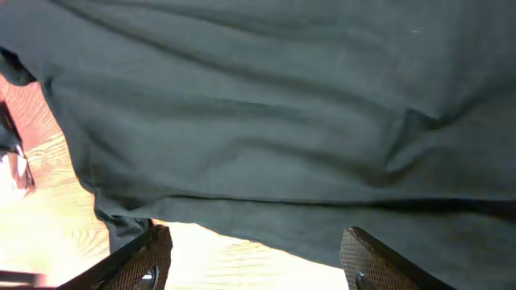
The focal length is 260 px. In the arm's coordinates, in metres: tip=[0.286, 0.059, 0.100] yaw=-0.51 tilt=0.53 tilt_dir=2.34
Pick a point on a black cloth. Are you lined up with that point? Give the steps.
Black cloth: at (280, 121)
Going straight down, the gripper lands at: (332, 155)
Offset right in the picture ≈ -0.043 m
Offset up in the picture ≈ 0.021 m
Picture right, in the arm's axes = (cos(yaw), sin(yaw)) = (cos(-0.51), sin(-0.51)) = (0.873, -0.488)
Picture up, in the arm's axes = (-sin(yaw), cos(yaw)) = (0.488, 0.873)
Move = offset right · picture right + offset up · picture up = -0.043 · (0.873, -0.488) + 0.021 · (0.488, 0.873) = (-0.027, 0.039) m
Target = tip + move = (0.286, 0.059) + (-0.027, 0.039) = (0.259, 0.098) m
Length of the move = √((-0.027)² + 0.039²) = 0.047 m
Lined up (within 0.02 m)? 0.047 ≥ 0.02, so no
